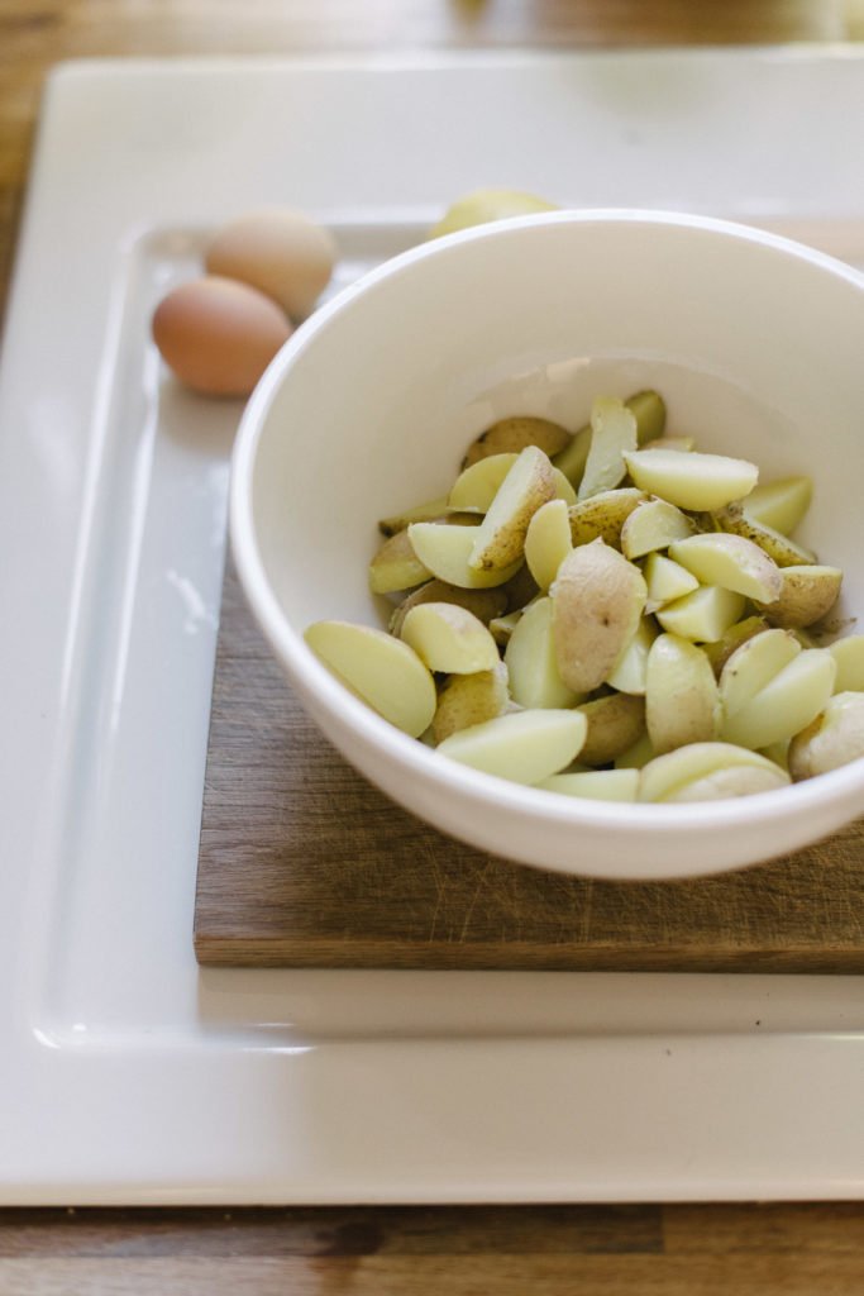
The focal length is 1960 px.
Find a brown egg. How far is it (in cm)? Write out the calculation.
Location: (219, 334)
Edges: (153, 324), (280, 344)
Size in the image = sqrt((280 - 153)^2 + (344 - 324)^2) = 129 px
Actual size ≈ 5.4 cm
Distance = focal length * actual size / size in the image = 1960 * 5.4 / 129 = 82.0 cm
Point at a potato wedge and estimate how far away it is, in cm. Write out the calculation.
Location: (593, 613)
Edges: (581, 692), (606, 544)
Size in the image = sqrt((606 - 581)^2 + (692 - 544)^2) = 150 px
Actual size ≈ 5.2 cm
Distance = focal length * actual size / size in the image = 1960 * 5.2 / 150 = 67.9 cm
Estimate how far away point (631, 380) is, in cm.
77.4
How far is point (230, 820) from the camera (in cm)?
71.8
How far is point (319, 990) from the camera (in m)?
0.706
